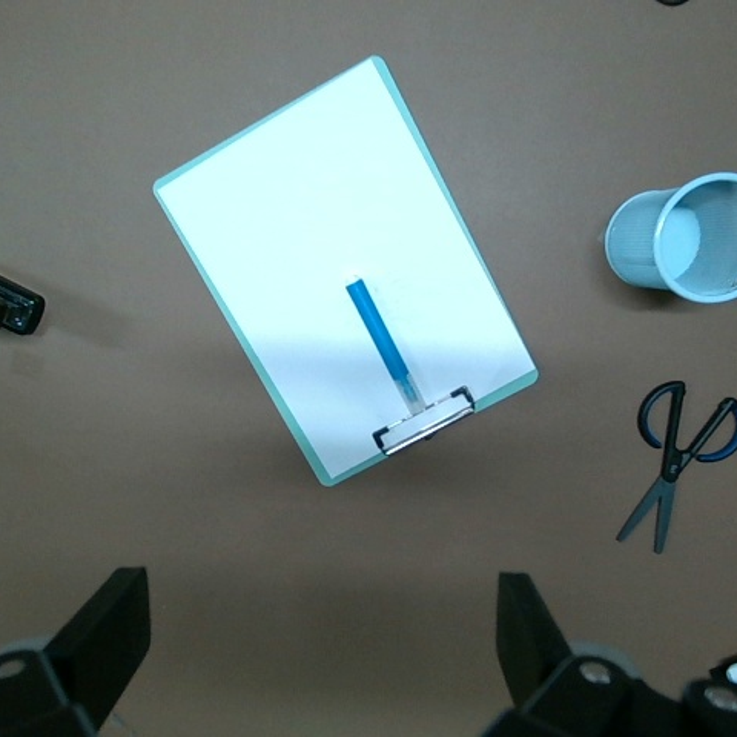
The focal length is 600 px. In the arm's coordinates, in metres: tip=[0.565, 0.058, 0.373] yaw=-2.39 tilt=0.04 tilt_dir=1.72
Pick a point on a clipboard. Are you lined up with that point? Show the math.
Clipboard: at (324, 198)
Where the gripper would land: (360, 377)
Gap right in the image: about -0.028 m
Gap up in the image: about 0.155 m
Image right, in the arm's axes = (cos(yaw), sin(yaw)) = (cos(-2.39), sin(-2.39)) = (-0.731, -0.683)
Image up, in the arm's axes = (-sin(yaw), cos(yaw)) = (0.683, -0.731)
Move = gap right * image right + gap up * image up = -0.028 * (-0.731, -0.683) + 0.155 * (0.683, -0.731) = (0.126, -0.094) m
Goal = tip + move = (0.565, 0.058) + (0.126, -0.094) = (0.691, -0.036) m
Distance to move = sqrt(0.126^2 + (-0.094)^2) = 0.157 m
Lined up (within 0.02 m)? 0.157 >= 0.02, so no
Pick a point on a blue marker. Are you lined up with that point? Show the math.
Blue marker: at (358, 292)
Where the gripper would land: (360, 377)
Gap right in the image: about 0.000 m
Gap up in the image: about 0.075 m
Image right, in the arm's axes = (cos(yaw), sin(yaw)) = (cos(-2.39), sin(-2.39)) = (-0.731, -0.683)
Image up, in the arm's axes = (-sin(yaw), cos(yaw)) = (0.683, -0.731)
Move = gap right * image right + gap up * image up = 0.000 * (-0.731, -0.683) + 0.075 * (0.683, -0.731) = (0.051, -0.055) m
Goal = tip + move = (0.565, 0.058) + (0.051, -0.055) = (0.616, 0.003) m
Distance to move = sqrt(0.051^2 + (-0.055)^2) = 0.075 m
Lined up (within 0.02 m)? 0.075 >= 0.02, so no
